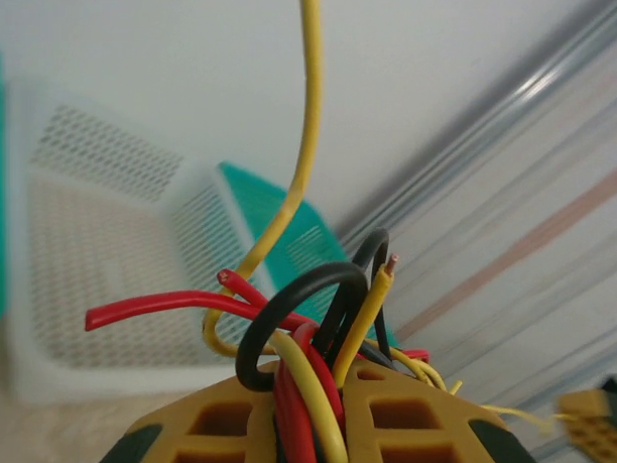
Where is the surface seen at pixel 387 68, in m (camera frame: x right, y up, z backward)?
(0.143, 0.296, -0.710)

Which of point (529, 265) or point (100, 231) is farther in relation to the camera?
point (529, 265)

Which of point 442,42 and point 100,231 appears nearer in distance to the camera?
point 100,231

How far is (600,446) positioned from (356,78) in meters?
0.61

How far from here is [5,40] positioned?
0.46 m

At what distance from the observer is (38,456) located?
284 millimetres

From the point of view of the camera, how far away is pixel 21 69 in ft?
1.60

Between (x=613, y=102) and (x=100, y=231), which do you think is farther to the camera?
(x=613, y=102)

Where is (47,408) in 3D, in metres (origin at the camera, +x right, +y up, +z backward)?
(-0.207, -0.140, -0.308)

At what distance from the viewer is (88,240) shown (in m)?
0.44

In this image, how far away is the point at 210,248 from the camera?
518 millimetres

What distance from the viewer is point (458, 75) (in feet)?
2.61

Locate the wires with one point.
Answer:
(312, 337)

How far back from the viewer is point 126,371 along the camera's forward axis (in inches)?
10.28

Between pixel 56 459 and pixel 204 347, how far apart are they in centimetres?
18.9

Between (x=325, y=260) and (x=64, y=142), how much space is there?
0.46 metres

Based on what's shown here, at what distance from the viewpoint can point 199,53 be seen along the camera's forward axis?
0.56m

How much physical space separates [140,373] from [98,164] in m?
0.33
